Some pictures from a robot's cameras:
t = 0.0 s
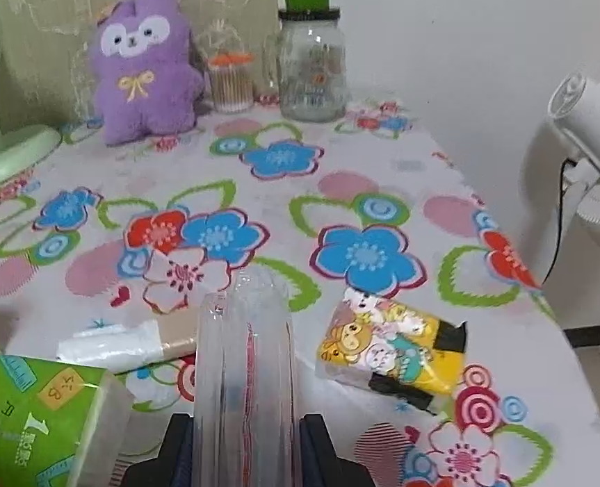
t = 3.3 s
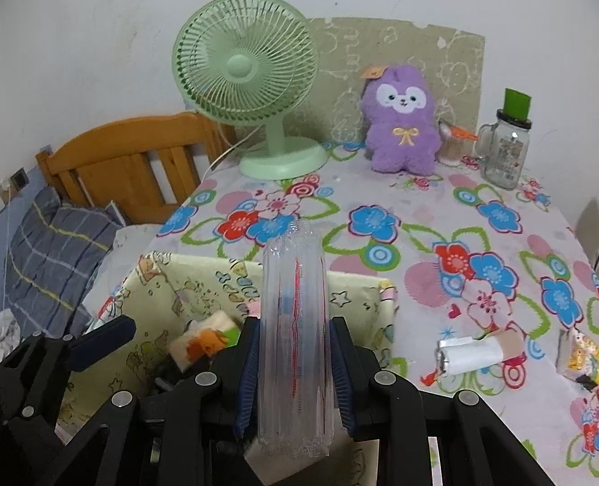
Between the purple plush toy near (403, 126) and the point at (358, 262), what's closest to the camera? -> The closer one is the point at (358, 262).
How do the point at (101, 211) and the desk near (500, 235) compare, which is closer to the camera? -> That's the desk near (500, 235).
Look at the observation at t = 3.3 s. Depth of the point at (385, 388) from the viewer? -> Looks like 0.071 m.
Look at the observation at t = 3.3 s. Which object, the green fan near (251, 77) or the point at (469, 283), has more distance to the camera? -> The green fan near (251, 77) is further away.
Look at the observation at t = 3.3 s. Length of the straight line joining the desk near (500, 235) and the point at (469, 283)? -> About 0.124 m, straight-line.
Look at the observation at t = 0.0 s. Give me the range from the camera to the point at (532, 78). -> Somewhere near 0.620 m.
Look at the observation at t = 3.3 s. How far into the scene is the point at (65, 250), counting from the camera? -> Around 0.645 m.
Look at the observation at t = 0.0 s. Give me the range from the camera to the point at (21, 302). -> Roughly 0.271 m.
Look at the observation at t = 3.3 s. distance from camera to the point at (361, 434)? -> 0.063 m.
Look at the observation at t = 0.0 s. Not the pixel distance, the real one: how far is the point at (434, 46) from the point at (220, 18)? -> Estimated: 0.317 m.
